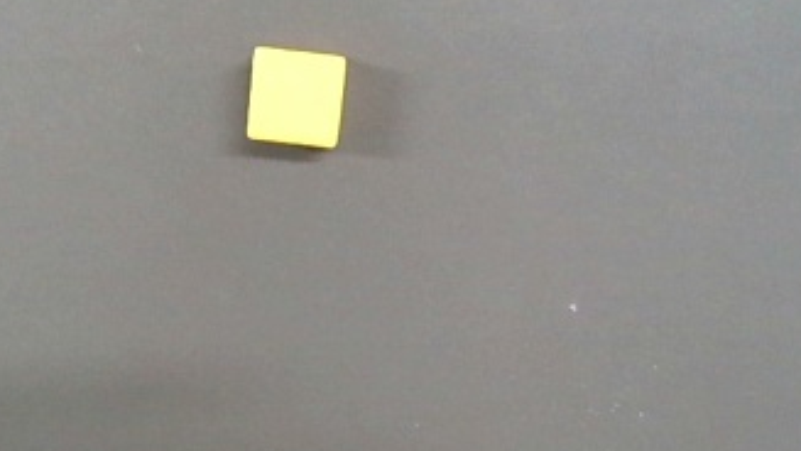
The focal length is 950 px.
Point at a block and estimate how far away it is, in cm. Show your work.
Pixel: (300, 87)
Edge pixels: (252, 93), (342, 102)
Size in the image = √((342 - 252)² + (102 - 93)²) = 90 px
Real size ≈ 5.0 cm
Distance from the camera = focal length · real size / size in the image = 950 · 5.0 / 90 = 52.8 cm
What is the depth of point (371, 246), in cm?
59.4
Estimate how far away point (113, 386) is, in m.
0.623
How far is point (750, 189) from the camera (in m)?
0.576
